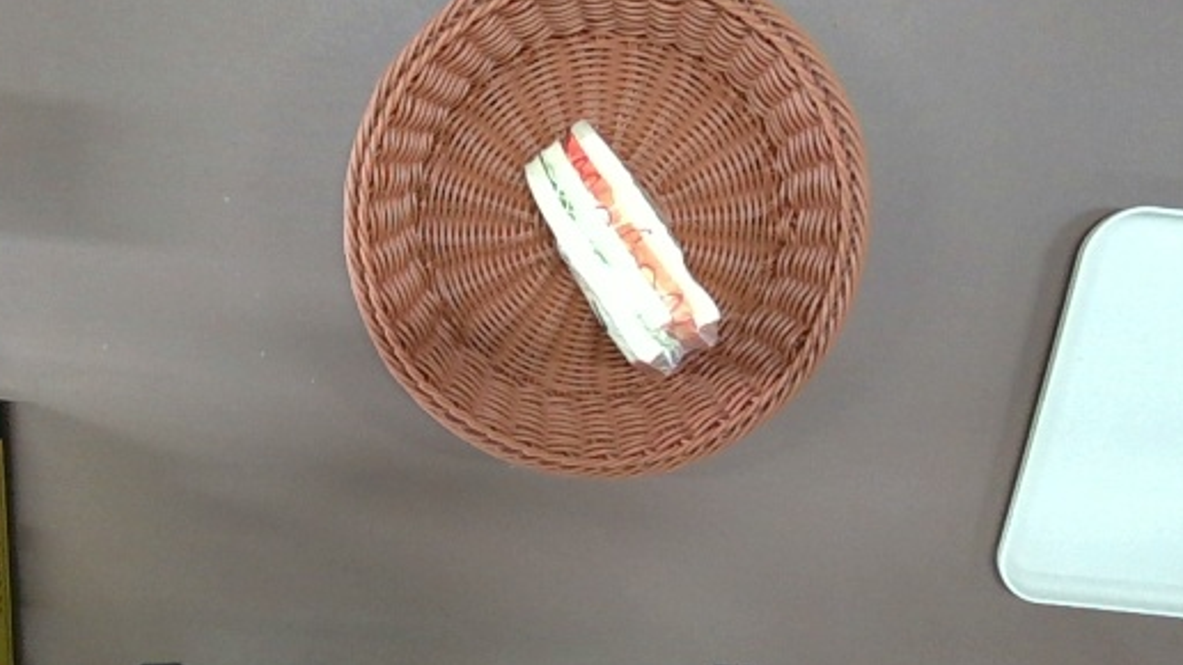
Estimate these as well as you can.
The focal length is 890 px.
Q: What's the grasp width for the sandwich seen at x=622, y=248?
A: 5.3 cm
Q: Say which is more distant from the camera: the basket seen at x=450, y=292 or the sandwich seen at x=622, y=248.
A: The basket
